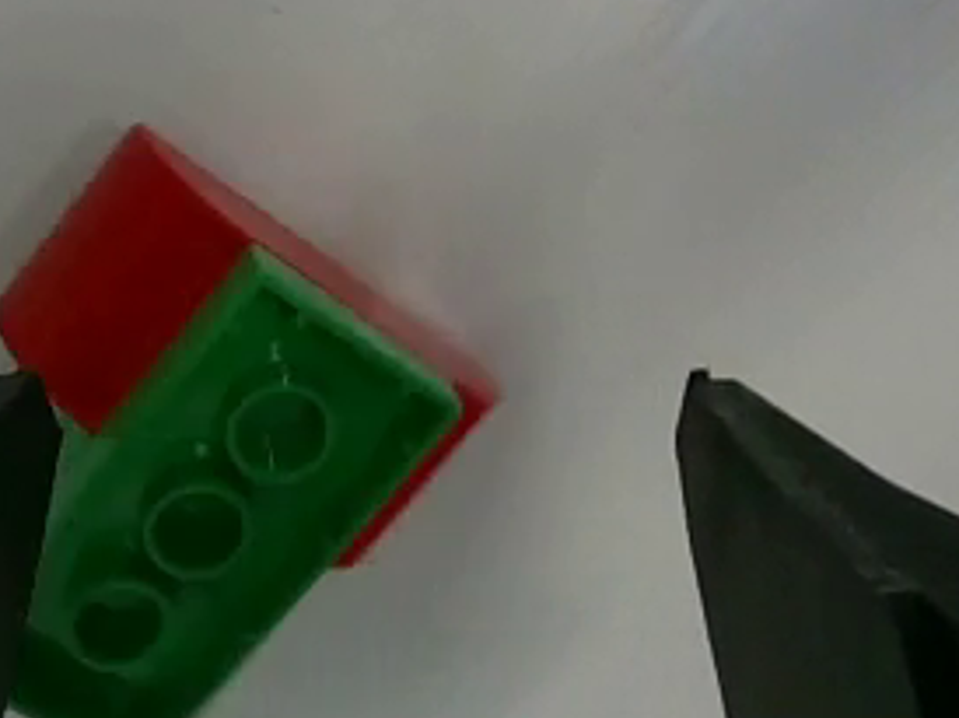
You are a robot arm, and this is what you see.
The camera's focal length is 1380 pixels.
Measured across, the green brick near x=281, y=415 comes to 3.2 centimetres.
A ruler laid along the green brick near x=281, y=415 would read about 6.1 centimetres.
